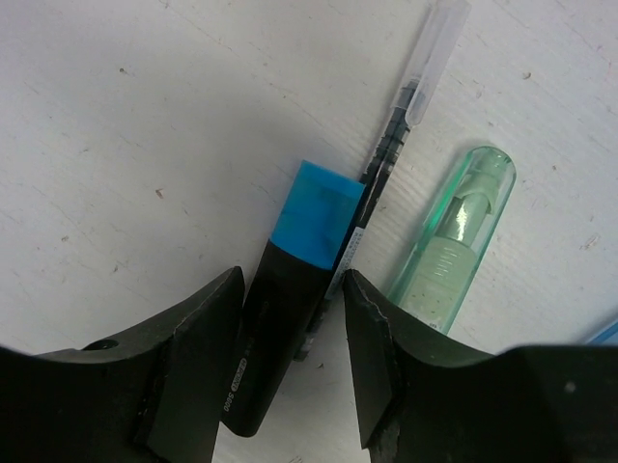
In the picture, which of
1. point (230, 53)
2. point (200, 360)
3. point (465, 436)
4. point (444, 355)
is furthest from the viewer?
point (230, 53)

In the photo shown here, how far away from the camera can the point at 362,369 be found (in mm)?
104

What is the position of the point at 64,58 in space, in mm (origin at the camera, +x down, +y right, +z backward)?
(-67, -91, -139)

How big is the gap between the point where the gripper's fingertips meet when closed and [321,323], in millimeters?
21

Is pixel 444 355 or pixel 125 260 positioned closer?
pixel 444 355

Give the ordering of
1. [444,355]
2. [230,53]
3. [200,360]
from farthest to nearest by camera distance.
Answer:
[230,53]
[200,360]
[444,355]

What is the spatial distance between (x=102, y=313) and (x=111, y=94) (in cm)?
8.7

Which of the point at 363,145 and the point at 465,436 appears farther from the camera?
the point at 363,145

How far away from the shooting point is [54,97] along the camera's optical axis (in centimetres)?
14.1

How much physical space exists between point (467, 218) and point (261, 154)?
0.080 metres

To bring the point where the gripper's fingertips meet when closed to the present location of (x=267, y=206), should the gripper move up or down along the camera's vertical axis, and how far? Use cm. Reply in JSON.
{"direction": "up", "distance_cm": 2.8}

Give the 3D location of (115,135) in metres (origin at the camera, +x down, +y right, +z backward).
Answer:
(-0.039, -0.074, -0.143)

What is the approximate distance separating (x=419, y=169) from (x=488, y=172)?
2.4cm

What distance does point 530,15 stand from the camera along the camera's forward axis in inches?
5.34

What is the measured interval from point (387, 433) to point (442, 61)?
0.414 feet

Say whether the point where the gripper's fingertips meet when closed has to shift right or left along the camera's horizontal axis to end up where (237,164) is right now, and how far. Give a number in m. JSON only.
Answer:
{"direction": "left", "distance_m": 0.021}

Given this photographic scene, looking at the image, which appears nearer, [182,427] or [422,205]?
[182,427]

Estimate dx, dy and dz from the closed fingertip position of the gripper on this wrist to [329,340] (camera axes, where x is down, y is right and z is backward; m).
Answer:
(0.026, 0.015, -0.004)

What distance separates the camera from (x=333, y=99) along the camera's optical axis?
0.460ft

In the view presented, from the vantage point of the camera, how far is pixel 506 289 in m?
0.150

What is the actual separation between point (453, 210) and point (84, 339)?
0.155 metres

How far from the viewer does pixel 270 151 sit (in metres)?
0.143

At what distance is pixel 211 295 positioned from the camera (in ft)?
0.363

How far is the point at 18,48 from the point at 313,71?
0.109 m

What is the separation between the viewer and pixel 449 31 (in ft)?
0.448

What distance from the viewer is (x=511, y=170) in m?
0.134

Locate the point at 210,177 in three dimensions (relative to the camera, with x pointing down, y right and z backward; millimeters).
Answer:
(-23, -38, -145)
